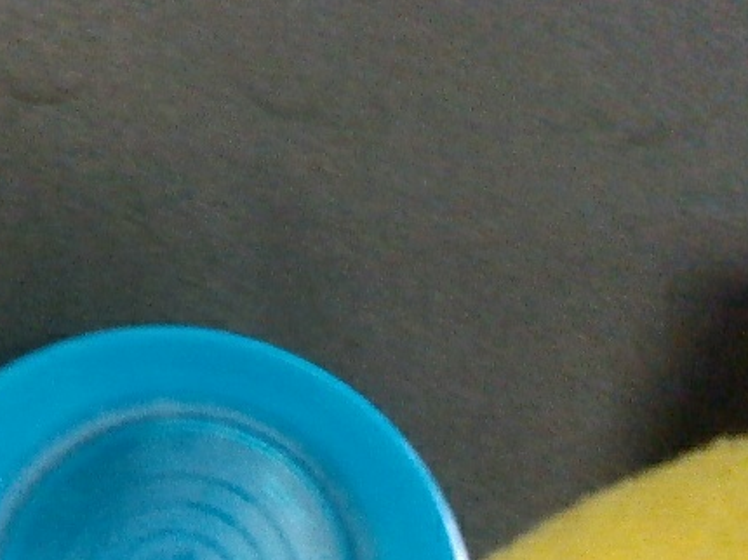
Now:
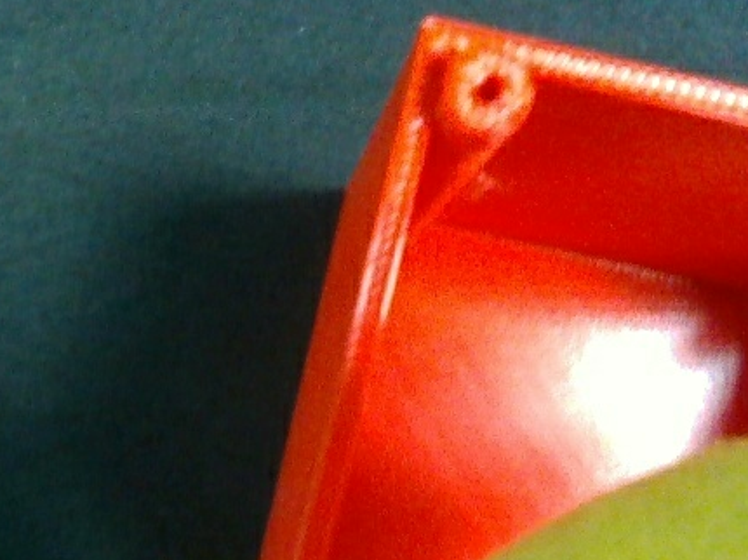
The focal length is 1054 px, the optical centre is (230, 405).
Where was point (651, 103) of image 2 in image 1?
out of view
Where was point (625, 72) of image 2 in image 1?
out of view
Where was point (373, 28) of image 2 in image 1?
out of view
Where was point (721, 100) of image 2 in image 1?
out of view
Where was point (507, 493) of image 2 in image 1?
out of view
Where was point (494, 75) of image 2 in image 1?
out of view
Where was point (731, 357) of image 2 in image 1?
out of view
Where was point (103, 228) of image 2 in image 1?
[678, 296]
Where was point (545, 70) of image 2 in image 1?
out of view
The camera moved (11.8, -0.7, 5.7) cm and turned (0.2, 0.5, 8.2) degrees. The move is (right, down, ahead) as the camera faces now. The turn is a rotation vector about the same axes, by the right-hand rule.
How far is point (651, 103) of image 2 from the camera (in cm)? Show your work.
In image 1: out of view, so can't triangulate
Estimated depth ≈ 10.7 cm
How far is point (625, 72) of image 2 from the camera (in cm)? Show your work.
In image 1: out of view, so can't triangulate
Estimated depth ≈ 10.6 cm
